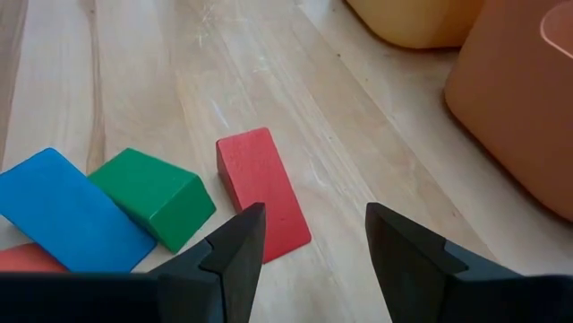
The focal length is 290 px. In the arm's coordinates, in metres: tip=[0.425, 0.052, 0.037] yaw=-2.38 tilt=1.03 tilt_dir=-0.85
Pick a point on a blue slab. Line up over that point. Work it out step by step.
Blue slab: pixel (58, 207)
Going straight down, the gripper lands at: (302, 256)
Offset right in the picture ≈ -0.107 m
Offset up in the picture ≈ 0.007 m
Picture right, in the arm's axes = (cos(yaw), sin(yaw)) = (cos(-2.38), sin(-2.38)) = (-0.724, -0.690)
Picture up, in the arm's axes = (-sin(yaw), cos(yaw)) = (0.690, -0.724)
Move = offset right · picture right + offset up · picture up = -0.107 · (-0.724, -0.690) + 0.007 · (0.690, -0.724) = (0.082, 0.069) m
New position = tip + move = (0.425, 0.052) + (0.082, 0.069) = (0.507, 0.121) m
Distance to move = √(0.082² + 0.069²) = 0.107 m
Lined up before the move (within 0.02 m)? 0.107 ≥ 0.02, so no
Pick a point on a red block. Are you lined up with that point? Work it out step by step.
Red block: pixel (253, 175)
Going straight down, the gripper lands at: (302, 256)
Offset right in the picture ≈ -0.026 m
Offset up in the picture ≈ 0.033 m
Picture right, in the arm's axes = (cos(yaw), sin(yaw)) = (cos(-2.38), sin(-2.38)) = (-0.724, -0.690)
Picture up, in the arm's axes = (-sin(yaw), cos(yaw)) = (0.690, -0.724)
Move = offset right · picture right + offset up · picture up = -0.026 · (-0.724, -0.690) + 0.033 · (0.690, -0.724) = (0.042, -0.006) m
New position = tip + move = (0.425, 0.052) + (0.042, -0.006) = (0.467, 0.046) m
Distance to move = √(0.042² + (-0.006)²) = 0.042 m
Lined up (within 0.02 m)? 0.042 ≥ 0.02, so no
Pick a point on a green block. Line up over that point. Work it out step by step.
Green block: pixel (158, 192)
Going straight down, the gripper lands at: (302, 256)
Offset right in the picture ≈ -0.068 m
Offset up in the picture ≈ 0.017 m
Picture right, in the arm's axes = (cos(yaw), sin(yaw)) = (cos(-2.38), sin(-2.38)) = (-0.724, -0.690)
Picture up, in the arm's axes = (-sin(yaw), cos(yaw)) = (0.690, -0.724)
Move = offset right · picture right + offset up · picture up = -0.068 · (-0.724, -0.690) + 0.017 · (0.690, -0.724) = (0.061, 0.035) m
New position = tip + move = (0.425, 0.052) + (0.061, 0.035) = (0.486, 0.087) m
Distance to move = √(0.061² + 0.035²) = 0.070 m
Lined up before the move (within 0.02 m)? 0.070 ≥ 0.02, so no
